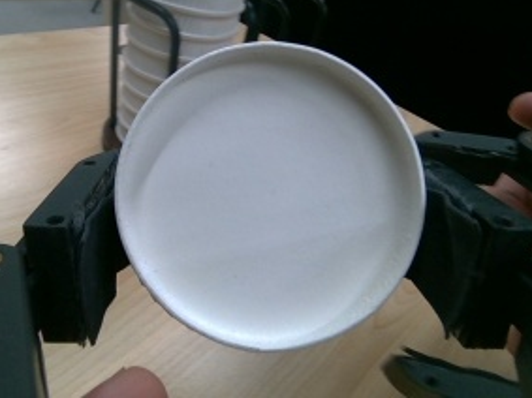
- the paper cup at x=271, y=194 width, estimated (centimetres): 6
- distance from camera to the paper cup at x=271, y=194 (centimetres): 9
